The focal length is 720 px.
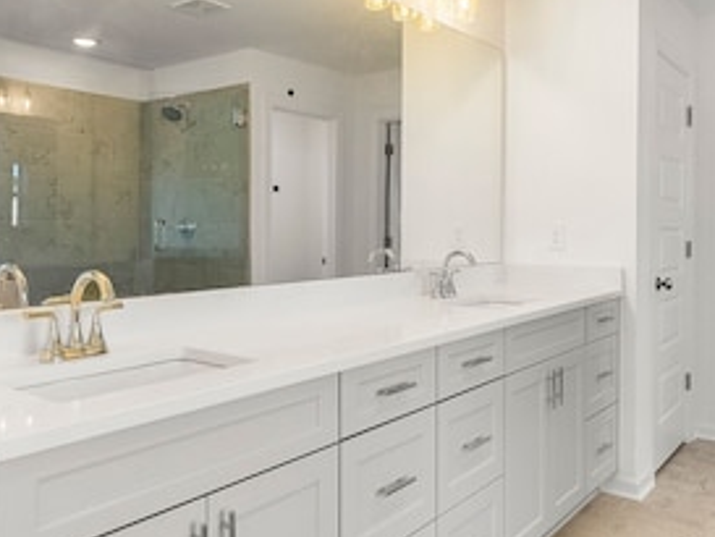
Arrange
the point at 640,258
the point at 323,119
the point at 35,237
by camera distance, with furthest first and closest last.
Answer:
the point at 640,258
the point at 323,119
the point at 35,237

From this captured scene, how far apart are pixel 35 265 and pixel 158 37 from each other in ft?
2.34

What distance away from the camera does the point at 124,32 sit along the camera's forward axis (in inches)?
73.4

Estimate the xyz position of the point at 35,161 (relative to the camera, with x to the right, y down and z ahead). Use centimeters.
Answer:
(-78, -26, 170)

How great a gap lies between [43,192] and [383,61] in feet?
4.86

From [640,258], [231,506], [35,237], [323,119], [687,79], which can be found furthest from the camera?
[687,79]

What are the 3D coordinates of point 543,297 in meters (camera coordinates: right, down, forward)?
(0.76, 0.11, 3.03)

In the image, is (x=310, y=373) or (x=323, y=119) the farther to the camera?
(x=323, y=119)

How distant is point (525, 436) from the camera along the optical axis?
8.00 ft

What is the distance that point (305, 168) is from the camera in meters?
2.46

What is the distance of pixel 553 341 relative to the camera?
8.65ft

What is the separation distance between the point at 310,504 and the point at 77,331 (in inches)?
25.8

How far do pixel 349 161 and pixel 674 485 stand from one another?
2.11m

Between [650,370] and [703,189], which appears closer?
[650,370]

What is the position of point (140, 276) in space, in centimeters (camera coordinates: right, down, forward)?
(-58, 2, 189)

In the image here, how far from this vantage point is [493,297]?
321 cm

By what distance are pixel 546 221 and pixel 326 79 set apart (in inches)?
53.5

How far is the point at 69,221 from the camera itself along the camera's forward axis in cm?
175

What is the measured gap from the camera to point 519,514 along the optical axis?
242 centimetres

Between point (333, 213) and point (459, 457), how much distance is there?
0.95 metres

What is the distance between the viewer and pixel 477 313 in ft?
7.86

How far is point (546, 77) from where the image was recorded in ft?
11.0
